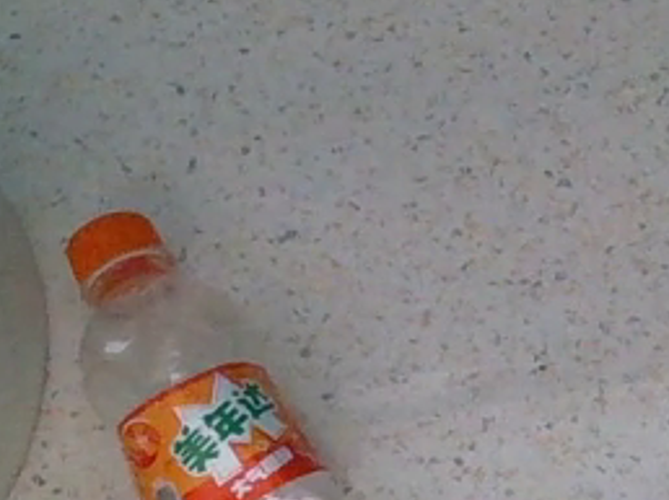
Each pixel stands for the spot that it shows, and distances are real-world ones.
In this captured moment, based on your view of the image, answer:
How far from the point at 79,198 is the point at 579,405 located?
0.20 m

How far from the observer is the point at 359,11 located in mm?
402

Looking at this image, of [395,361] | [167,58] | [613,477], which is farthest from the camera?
[167,58]

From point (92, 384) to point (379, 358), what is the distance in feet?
0.31

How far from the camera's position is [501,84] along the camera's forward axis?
382mm

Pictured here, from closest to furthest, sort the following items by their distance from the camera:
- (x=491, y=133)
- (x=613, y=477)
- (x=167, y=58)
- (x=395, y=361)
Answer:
1. (x=613, y=477)
2. (x=395, y=361)
3. (x=491, y=133)
4. (x=167, y=58)

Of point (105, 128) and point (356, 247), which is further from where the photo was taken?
point (105, 128)

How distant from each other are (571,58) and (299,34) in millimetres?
104

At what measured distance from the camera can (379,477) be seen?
13.28 inches

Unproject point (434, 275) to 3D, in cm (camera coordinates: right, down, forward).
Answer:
(3.6, 0.9, 36.0)

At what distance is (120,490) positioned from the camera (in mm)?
351

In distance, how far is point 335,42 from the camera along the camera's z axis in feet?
1.31

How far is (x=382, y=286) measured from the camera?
14.22 inches

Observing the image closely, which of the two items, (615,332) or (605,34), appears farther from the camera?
(605,34)

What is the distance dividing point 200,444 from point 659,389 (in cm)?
15.3

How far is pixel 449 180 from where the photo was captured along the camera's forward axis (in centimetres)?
37.2

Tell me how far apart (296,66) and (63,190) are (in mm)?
98

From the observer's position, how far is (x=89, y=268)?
0.34 metres

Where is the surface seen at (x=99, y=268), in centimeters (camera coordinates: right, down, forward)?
(-7.3, 0.7, 33.8)

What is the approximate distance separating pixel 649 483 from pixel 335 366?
11.4cm

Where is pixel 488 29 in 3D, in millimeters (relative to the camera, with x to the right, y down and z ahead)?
(59, -83, 391)

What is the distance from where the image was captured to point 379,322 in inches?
14.04

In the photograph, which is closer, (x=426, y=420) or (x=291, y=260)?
(x=426, y=420)
